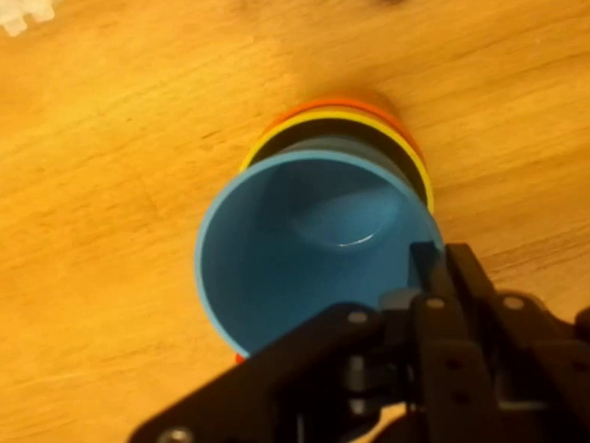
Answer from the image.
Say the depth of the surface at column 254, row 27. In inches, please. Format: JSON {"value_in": 11.9}
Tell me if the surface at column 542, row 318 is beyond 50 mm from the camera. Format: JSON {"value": true}
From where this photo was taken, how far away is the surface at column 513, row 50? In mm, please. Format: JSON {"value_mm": 281}
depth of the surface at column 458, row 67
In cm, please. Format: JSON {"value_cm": 28.9}
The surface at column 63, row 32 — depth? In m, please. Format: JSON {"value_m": 0.320}
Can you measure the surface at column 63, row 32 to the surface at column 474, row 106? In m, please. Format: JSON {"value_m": 0.232}
